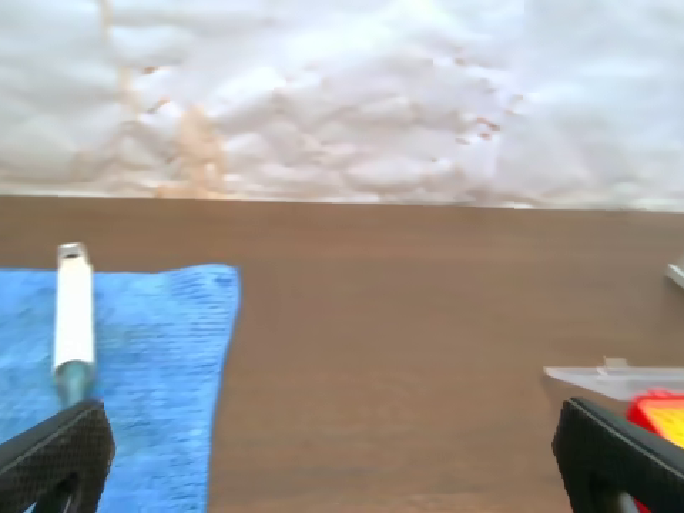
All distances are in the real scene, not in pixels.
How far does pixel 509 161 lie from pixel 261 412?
1.564 ft

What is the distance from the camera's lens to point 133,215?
0.553 meters

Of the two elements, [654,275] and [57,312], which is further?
[654,275]

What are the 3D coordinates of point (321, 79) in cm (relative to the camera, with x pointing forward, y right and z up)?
(55.6, -2.5, 21.3)

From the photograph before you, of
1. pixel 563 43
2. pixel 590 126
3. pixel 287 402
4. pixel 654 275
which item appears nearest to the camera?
pixel 287 402

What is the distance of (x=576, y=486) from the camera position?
86mm

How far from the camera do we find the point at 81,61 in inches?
20.43

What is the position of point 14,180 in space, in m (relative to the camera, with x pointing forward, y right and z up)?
(0.576, -0.422, 0.098)

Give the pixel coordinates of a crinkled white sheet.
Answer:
(332,100)

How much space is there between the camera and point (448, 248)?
0.534 meters

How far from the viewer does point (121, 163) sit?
0.577 metres

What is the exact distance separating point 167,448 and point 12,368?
0.142 metres

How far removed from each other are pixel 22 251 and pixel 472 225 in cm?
51.2

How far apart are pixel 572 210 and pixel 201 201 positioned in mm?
508

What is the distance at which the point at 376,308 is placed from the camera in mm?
424

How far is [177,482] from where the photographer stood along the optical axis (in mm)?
255

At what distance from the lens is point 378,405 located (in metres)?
0.325

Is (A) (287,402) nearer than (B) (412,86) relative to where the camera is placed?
Yes
